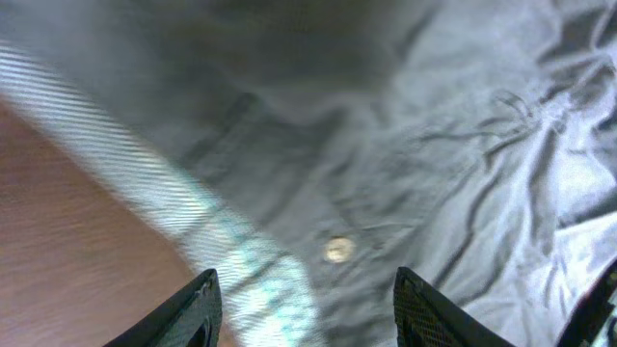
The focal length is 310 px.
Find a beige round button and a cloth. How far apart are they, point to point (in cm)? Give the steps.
Beige round button: pixel (339, 246), depth ~ 19.8 cm
Cloth: pixel (457, 176), depth ~ 24.8 cm
Offset across the image ~ 10.7 cm
Depth offset = 24.8 - 19.8 = 5.0 cm
Total distance = sqrt(offset across the image**2 + depth offset**2) = sqrt(10.7**2 + 5.0**2) = 11.8 cm
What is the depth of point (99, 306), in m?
0.136
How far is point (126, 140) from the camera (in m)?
0.132
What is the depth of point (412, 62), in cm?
20.7
